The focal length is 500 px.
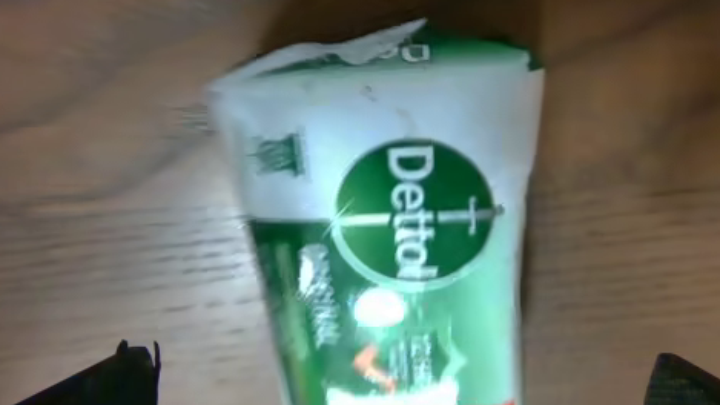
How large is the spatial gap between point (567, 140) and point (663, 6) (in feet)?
0.100

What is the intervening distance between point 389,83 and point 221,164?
0.179 ft

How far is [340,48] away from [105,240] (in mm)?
84

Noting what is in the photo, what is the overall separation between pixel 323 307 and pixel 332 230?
1.7cm

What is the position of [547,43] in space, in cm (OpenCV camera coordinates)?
(3.7, -3.1, 9.5)

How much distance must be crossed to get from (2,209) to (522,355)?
139 mm

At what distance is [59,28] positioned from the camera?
10.8 cm

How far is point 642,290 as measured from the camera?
0.117 metres

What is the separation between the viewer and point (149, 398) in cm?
9.8

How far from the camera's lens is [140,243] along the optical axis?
0.130m

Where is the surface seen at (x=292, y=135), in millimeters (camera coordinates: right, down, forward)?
(-11, -11, 82)

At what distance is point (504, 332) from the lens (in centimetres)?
9.5

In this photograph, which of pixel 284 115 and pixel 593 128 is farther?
pixel 593 128

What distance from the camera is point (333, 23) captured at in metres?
0.100

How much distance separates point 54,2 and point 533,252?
0.117 meters

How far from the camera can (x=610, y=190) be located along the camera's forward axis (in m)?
0.107

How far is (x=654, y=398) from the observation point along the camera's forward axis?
0.291 ft

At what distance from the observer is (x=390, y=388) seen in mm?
103

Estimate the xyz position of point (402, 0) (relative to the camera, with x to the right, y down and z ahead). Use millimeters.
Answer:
(8, -39, 96)

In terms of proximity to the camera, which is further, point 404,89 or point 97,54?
point 97,54

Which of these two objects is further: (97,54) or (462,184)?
(97,54)
